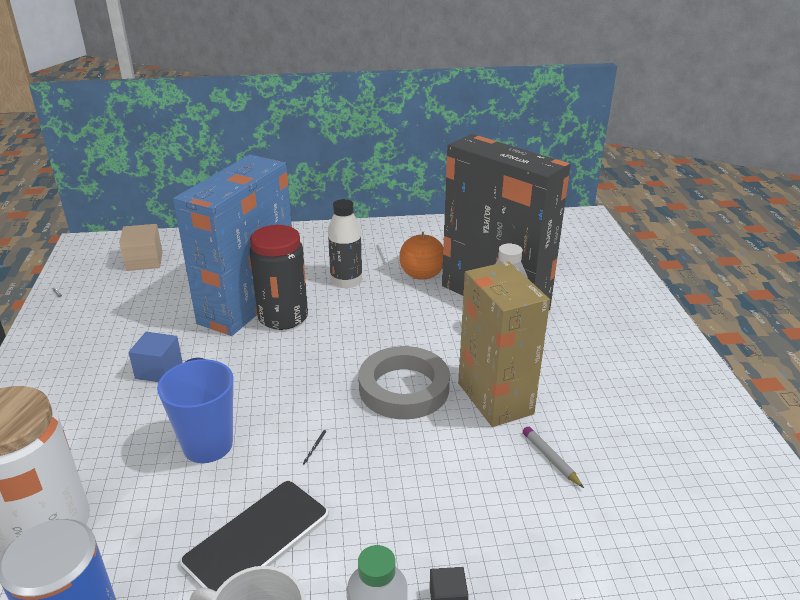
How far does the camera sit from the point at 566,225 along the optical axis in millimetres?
1302

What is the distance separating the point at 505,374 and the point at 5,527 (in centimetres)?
52.5

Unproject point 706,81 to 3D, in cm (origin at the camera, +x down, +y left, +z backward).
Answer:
(-87.3, -122.5, -295.7)

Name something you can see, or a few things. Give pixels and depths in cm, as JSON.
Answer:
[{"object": "block", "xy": [448, 584], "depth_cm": 66.5}, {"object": "marker", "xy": [552, 455], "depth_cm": 82.5}]

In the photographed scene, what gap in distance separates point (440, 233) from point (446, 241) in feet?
0.627

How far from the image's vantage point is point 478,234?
103.9 centimetres

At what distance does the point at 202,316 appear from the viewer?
1.035m

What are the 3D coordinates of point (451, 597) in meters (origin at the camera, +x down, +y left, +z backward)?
(0.264, -0.046, -0.656)

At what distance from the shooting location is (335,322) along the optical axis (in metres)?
1.056

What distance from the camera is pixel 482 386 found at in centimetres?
87.6

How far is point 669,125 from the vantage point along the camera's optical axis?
10.190 feet

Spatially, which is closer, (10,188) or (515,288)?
(515,288)

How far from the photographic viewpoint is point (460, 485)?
803 millimetres

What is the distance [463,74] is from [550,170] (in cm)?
41.0

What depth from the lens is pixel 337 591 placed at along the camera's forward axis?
0.694 m

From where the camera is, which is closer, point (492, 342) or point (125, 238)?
point (492, 342)

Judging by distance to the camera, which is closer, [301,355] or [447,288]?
[301,355]
